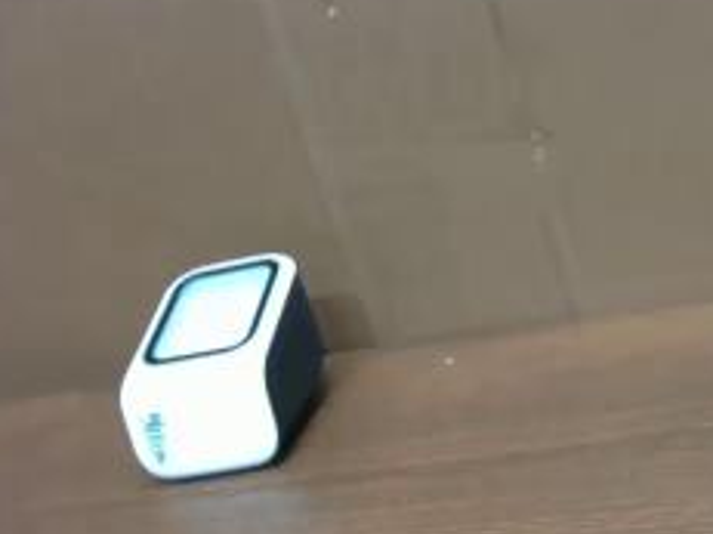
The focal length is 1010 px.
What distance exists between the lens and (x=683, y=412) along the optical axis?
484mm

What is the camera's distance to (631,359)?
56.0 centimetres

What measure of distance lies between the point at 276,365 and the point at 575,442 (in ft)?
0.597

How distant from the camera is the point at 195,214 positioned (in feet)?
2.396

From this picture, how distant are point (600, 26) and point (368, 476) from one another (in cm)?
28.2

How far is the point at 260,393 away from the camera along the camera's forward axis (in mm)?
570

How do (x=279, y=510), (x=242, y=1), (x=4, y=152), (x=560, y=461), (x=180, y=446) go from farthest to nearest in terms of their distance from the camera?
(x=4, y=152), (x=242, y=1), (x=180, y=446), (x=279, y=510), (x=560, y=461)

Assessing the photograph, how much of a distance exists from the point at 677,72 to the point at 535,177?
109mm

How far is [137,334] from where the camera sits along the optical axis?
0.796 meters

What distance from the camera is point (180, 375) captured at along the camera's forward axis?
0.591m

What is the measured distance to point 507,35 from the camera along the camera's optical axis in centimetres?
59.1

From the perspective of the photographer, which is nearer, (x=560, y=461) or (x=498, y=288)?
(x=560, y=461)

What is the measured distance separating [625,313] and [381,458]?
19.0cm

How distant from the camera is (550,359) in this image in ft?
1.955

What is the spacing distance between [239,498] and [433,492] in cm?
11.9

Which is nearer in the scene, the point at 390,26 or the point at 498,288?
the point at 390,26

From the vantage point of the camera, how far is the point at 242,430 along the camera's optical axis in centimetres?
57.9

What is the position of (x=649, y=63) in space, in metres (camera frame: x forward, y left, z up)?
(0.563, -0.167, 0.117)

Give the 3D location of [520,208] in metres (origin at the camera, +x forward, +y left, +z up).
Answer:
(0.630, -0.104, 0.037)

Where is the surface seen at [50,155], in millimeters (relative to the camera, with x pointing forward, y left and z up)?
(759, 200, 73)

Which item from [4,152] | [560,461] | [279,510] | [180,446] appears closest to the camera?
[560,461]

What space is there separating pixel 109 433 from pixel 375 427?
0.698 ft
